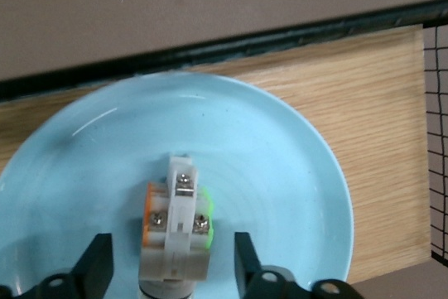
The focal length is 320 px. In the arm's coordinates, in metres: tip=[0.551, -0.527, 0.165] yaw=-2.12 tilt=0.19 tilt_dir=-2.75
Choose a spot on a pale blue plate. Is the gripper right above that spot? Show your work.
Pale blue plate: pixel (274, 165)
Spot straight below the gripper: (173, 248)
Gap right in the picture ≈ 0.058 m
Gap up in the picture ≈ 0.037 m
Picture right, in the arm's axes = (cos(yaw), sin(yaw)) = (cos(-2.12), sin(-2.12)) = (-0.522, -0.853)
Picture up, in the arm's axes = (-sin(yaw), cos(yaw)) = (0.853, -0.522)
Move = gap right × picture right + gap up × picture up = 0.058 × (-0.522, -0.853) + 0.037 × (0.853, -0.522) = (0.001, -0.069) m
Target = tip + move = (0.551, -0.527) + (0.001, -0.069) = (0.552, -0.596) m
Distance to move = √(0.001² + (-0.069)²) = 0.069 m
Lined up (within 0.02 m)? 0.069 ≥ 0.02, so no
